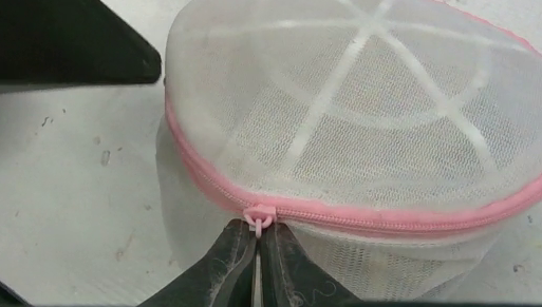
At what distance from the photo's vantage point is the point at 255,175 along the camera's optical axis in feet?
0.464

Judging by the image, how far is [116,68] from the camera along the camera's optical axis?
16.3 cm

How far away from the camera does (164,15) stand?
36.9cm

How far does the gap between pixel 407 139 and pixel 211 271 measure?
81 millimetres

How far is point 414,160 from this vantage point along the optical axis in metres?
0.144

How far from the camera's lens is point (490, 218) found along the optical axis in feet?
0.464

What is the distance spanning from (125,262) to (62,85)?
16.7cm

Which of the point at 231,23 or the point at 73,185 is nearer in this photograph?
the point at 231,23

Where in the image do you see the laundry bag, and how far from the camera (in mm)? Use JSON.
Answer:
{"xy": [372, 121], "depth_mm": 149}

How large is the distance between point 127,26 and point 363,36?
0.280ft

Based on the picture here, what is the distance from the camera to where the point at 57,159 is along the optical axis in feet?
1.095

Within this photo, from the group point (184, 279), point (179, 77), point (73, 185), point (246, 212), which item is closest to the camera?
point (184, 279)

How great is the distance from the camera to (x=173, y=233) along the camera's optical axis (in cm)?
30.0

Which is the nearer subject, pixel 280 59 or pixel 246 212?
pixel 246 212

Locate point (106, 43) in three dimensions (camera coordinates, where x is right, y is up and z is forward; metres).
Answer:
(-0.058, 0.039, 0.163)

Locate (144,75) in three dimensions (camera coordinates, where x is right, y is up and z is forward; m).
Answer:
(-0.045, 0.028, 0.165)

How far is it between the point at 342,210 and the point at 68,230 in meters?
0.242

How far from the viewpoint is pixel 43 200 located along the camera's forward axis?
1.058ft
